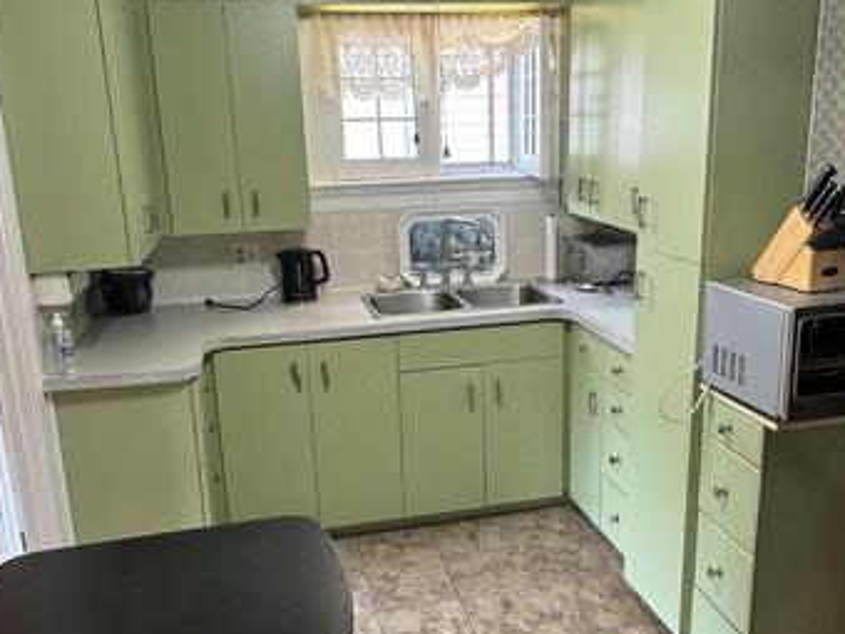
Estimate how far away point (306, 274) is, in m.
3.510
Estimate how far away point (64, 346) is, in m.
2.590
